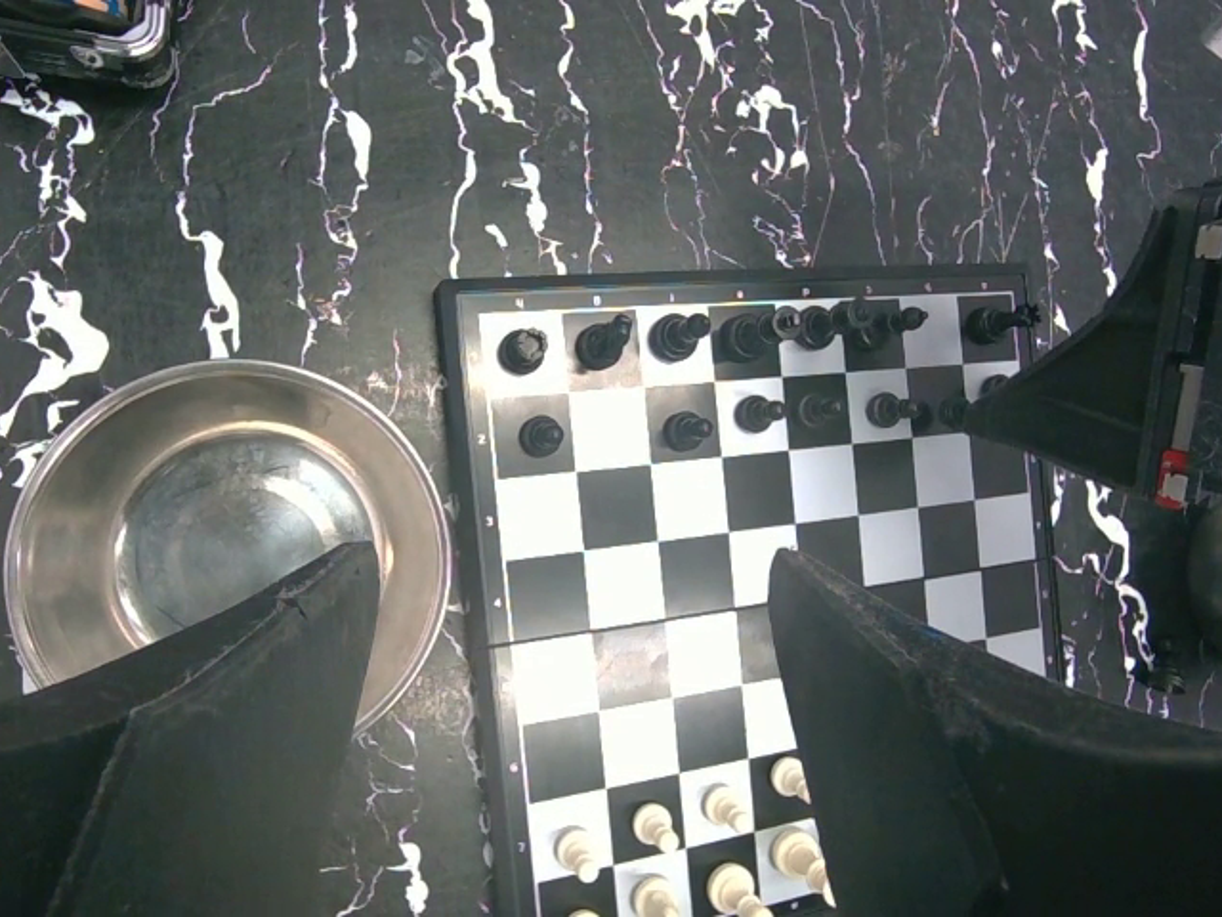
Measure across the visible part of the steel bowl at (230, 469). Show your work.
Physical size ≈ 13.6 cm
Edges: (17, 506), (448, 565)
Size in the image = sqrt((448 - 17)^2 + (565 - 506)^2) = 435 px
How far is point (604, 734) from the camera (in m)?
0.33
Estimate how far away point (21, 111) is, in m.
0.29
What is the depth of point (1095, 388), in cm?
29.6
